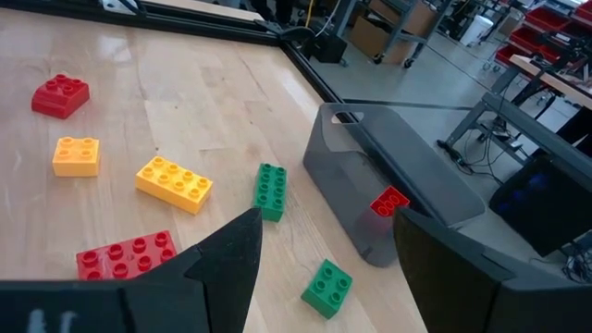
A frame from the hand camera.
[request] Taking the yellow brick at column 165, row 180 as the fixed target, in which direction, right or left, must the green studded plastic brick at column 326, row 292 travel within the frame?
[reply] left
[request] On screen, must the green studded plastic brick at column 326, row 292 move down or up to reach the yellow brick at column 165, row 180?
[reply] up
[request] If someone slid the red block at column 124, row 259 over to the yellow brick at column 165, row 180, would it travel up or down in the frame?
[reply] up
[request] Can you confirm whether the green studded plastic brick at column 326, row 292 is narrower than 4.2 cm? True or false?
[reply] true
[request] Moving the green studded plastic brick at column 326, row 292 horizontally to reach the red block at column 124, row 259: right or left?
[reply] left
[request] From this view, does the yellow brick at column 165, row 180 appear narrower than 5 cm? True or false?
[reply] true
